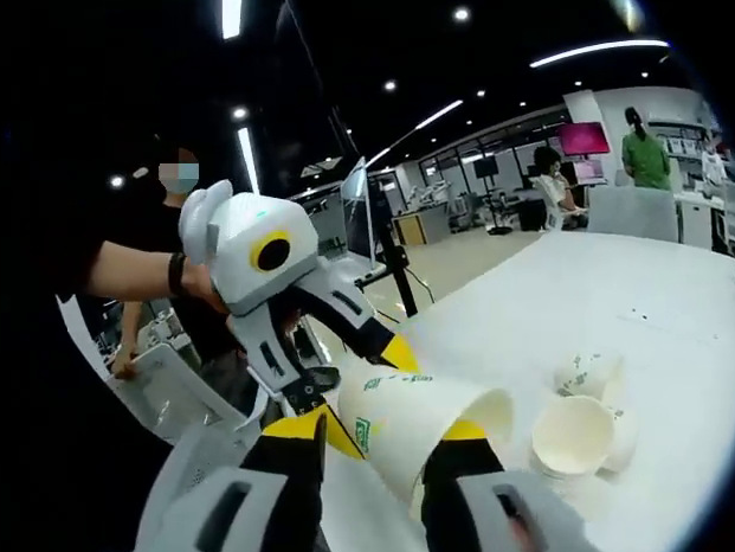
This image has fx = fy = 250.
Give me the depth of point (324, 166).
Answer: The camera is 461.1 centimeters from point (324, 166).
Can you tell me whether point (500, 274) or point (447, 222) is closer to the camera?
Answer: Point (500, 274) is nearer the lens.
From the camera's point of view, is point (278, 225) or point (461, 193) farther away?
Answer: Point (461, 193) is the more distant one.
